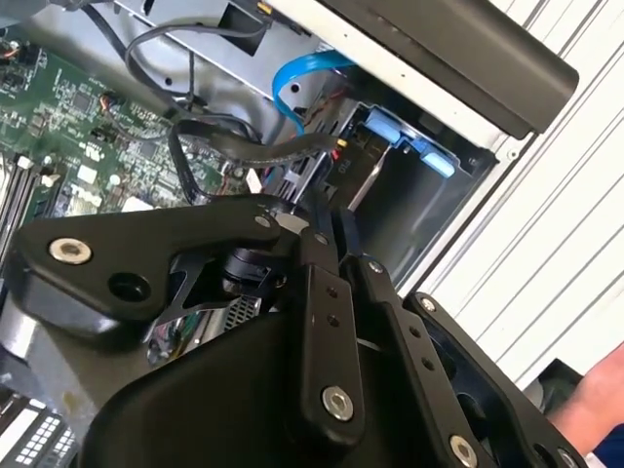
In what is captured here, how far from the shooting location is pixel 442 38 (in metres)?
0.15

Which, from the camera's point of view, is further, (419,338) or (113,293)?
(419,338)

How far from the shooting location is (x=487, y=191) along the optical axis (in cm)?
18.1

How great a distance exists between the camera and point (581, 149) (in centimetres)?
33.4

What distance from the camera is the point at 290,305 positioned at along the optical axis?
0.10 metres

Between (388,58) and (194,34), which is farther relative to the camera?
(194,34)

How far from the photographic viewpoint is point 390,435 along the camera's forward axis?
7.2 centimetres

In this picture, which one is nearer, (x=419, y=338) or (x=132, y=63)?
(x=419, y=338)

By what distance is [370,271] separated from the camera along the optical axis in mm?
124

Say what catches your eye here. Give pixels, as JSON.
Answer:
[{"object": "blue cable", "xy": [290, 72]}]

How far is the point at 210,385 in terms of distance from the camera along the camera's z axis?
66 millimetres

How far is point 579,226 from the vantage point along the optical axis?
1.184 ft

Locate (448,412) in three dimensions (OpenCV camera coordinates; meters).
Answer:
(0.026, 0.035, 0.073)

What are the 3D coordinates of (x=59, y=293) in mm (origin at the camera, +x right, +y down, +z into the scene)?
(-42, 10, 63)

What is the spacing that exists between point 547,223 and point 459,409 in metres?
0.35

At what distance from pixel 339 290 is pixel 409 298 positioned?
3.4 centimetres

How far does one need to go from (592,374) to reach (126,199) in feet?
2.19

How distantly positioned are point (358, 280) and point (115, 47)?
28.1 cm
